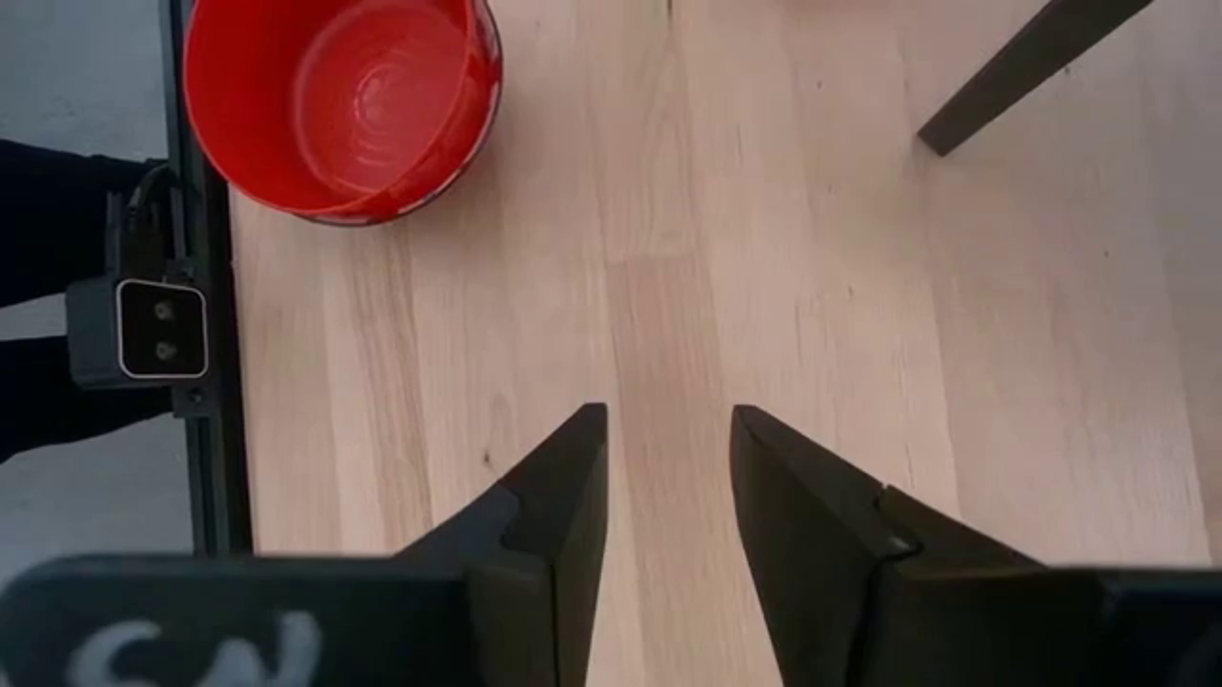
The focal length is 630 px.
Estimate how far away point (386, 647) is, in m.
0.037
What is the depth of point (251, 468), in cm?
31.0
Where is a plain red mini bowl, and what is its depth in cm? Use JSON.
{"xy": [346, 86], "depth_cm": 28.0}
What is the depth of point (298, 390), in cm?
30.9
